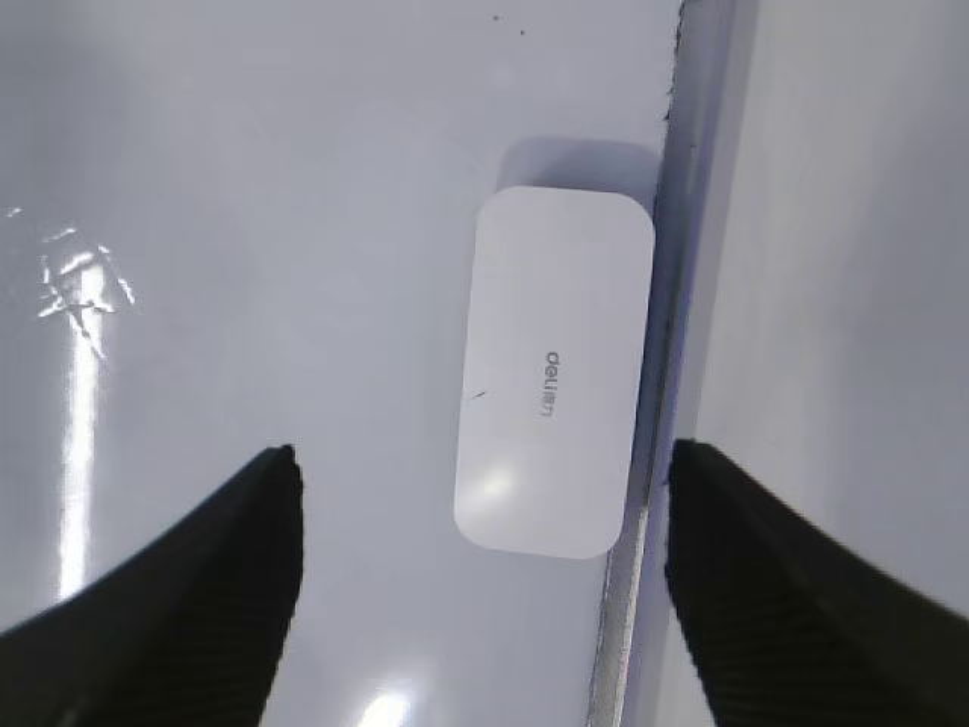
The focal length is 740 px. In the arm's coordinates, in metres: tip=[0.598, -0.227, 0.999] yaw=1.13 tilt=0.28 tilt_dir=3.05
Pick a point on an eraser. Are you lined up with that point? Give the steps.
Eraser: pixel (551, 388)
Where the gripper would land: (512, 342)
Gap right in the image: about 0.014 m
Gap up in the image: about -0.016 m
Image right, in the arm's axes = (cos(yaw), sin(yaw)) = (cos(1.13), sin(1.13)) = (0.427, 0.904)
Image up, in the arm's axes = (-sin(yaw), cos(yaw)) = (-0.904, 0.427)
Move = gap right * image right + gap up * image up = 0.014 * (0.427, 0.904) + (-0.016) * (-0.904, 0.427) = (0.020, 0.006) m
Goal = tip + move = (0.598, -0.227) + (0.020, 0.006) = (0.618, -0.221) m
Length of the move = sqrt(0.020^2 + 0.006^2) = 0.021 m
Lined up (within 0.02 m)? 0.021 >= 0.02, so no
